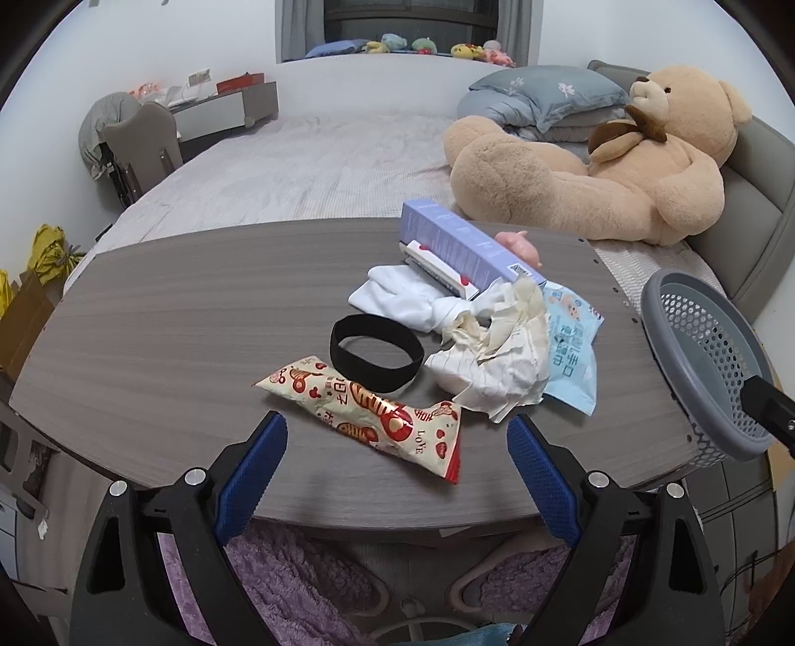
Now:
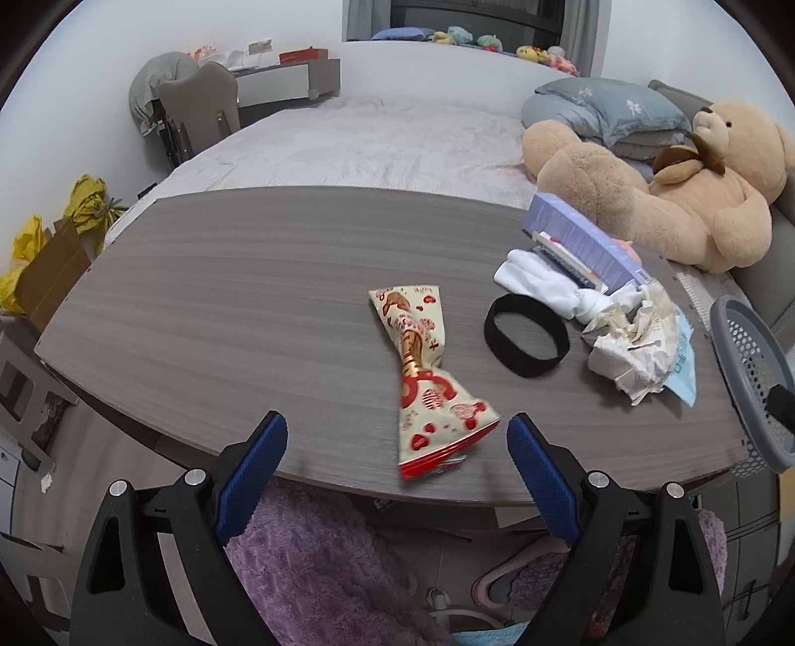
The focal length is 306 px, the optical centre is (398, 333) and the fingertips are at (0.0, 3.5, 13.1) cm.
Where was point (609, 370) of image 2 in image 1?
[450, 389]
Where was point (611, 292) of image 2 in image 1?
[475, 296]
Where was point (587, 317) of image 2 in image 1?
[442, 328]
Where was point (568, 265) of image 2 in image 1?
[433, 272]
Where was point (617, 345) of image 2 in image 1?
[457, 360]
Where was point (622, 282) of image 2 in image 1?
[489, 282]
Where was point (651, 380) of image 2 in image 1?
[510, 394]
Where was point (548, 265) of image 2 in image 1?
[416, 275]
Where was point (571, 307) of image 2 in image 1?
[423, 320]
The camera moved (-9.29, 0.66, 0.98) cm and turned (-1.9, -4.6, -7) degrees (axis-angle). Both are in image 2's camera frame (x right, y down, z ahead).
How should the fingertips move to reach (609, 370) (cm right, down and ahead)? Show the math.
Match in image 1: (450, 389)
Lens distortion: too large to triangulate
Depth by eye ≈ 15.7 cm
Right of the camera ≈ 13.2 cm
Down from the camera ≈ 2.4 cm
From the fingertips = (right, down, depth) - fingertips = (13.2, 2.4, 15.7) - (0.0, 3.5, 13.1) = (13.2, -1.1, 2.6) cm
Between the fingers? no
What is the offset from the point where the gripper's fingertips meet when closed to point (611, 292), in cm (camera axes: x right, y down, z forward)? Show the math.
Match in image 1: (475, 296)
Lens distortion: too large to triangulate
Depth by eye ≈ 21.1 cm
Right of the camera ≈ 18.0 cm
Down from the camera ≈ -3.4 cm
From the fingertips = (right, down, depth) - fingertips = (18.0, -3.4, 21.1) - (0.0, 3.5, 13.1) = (18.0, -6.9, 8.0) cm
Between the fingers? no
